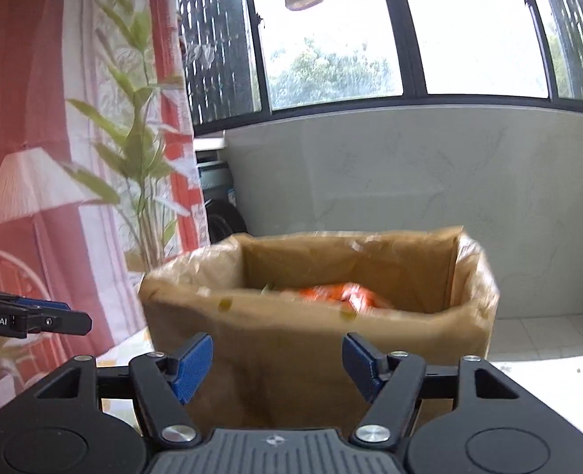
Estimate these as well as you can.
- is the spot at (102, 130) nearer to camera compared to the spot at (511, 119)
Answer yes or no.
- yes
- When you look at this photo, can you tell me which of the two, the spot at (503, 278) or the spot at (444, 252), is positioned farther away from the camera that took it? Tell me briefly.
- the spot at (503, 278)
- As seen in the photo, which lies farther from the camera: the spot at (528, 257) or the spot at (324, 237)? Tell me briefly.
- I think the spot at (528, 257).
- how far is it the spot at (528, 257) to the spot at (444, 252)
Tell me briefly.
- ~129.6 centimeters
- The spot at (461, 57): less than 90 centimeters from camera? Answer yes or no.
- no
